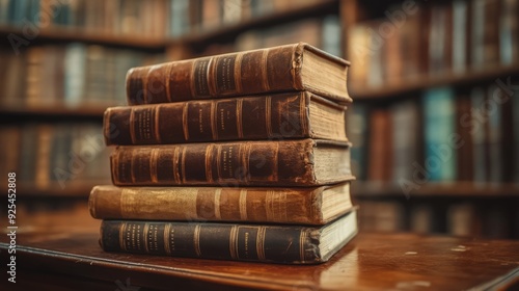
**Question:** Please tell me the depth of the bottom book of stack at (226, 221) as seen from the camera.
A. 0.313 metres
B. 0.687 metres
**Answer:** B.

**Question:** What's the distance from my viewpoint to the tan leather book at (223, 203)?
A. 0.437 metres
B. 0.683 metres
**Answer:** B.

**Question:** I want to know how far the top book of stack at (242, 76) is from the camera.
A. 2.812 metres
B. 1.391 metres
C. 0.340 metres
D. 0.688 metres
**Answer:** D.

